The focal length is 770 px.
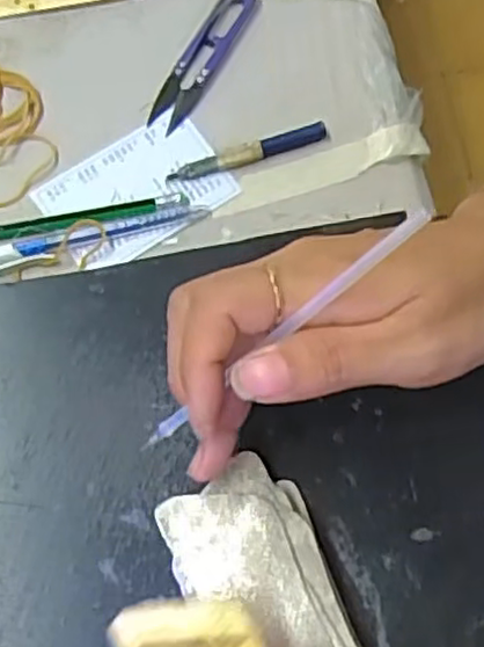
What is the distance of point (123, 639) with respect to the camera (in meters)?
0.248

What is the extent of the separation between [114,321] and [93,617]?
125 millimetres

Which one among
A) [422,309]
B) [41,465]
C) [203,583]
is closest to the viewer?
[422,309]

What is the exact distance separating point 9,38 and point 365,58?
20.3 cm

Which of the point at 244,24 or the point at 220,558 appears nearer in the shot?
the point at 220,558

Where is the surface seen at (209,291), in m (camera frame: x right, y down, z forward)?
(-0.010, -0.010, 0.237)

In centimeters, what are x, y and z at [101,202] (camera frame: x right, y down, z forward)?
(-7.6, -6.5, 40.6)

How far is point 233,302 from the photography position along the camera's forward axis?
23.5 cm

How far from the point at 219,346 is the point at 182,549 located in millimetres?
94

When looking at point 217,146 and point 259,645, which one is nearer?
point 259,645

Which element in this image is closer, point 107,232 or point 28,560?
point 28,560

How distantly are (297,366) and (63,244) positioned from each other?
0.655 ft

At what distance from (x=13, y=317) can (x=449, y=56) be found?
1201 mm

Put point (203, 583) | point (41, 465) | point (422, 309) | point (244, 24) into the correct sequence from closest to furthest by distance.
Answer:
1. point (422, 309)
2. point (203, 583)
3. point (41, 465)
4. point (244, 24)

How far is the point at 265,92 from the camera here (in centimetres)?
42.7

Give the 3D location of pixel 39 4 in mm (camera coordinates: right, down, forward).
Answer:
(-118, -186, 442)

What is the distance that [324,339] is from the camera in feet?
0.782

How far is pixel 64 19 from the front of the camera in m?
0.443

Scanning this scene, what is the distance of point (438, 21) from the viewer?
4.527 ft

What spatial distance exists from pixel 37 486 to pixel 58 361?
55mm

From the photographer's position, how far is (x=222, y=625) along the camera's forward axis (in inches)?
9.80

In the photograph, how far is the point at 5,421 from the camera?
1.055ft

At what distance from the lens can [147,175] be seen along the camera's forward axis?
41.3 cm
